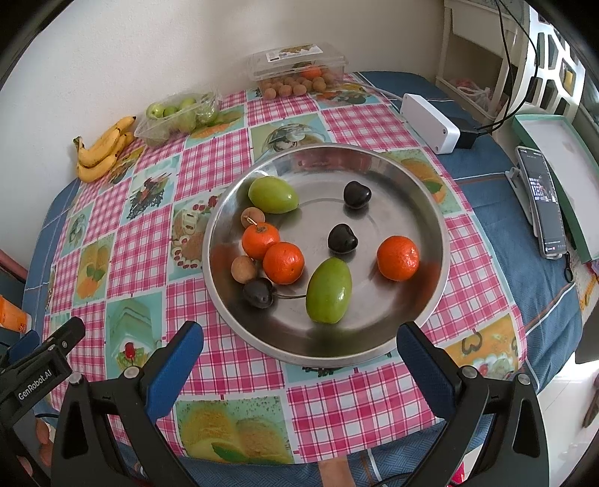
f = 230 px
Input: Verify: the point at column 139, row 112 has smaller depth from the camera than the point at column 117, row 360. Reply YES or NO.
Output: NO
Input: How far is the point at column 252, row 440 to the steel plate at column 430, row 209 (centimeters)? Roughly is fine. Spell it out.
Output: Twenty-eight centimetres
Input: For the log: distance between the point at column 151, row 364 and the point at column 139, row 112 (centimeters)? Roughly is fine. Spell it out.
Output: Sixty-three centimetres
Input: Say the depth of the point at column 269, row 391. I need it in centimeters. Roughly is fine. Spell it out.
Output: Eighteen centimetres
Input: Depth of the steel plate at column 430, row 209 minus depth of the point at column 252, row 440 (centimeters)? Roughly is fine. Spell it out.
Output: Four centimetres
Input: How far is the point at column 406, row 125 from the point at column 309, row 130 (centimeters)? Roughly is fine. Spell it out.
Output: Sixteen centimetres
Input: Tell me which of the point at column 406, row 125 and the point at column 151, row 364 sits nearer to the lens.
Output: The point at column 151, row 364
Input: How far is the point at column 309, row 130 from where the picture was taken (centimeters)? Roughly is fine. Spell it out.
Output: Thirty-two centimetres
